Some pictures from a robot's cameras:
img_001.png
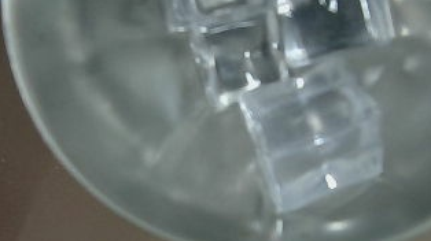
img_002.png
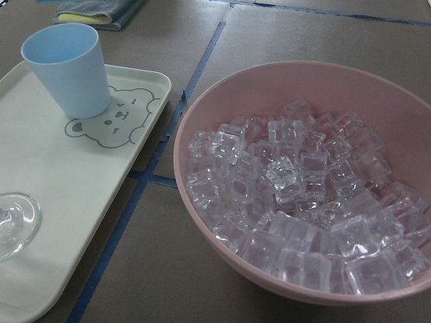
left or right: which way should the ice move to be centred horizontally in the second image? left
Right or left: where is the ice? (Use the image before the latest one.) right
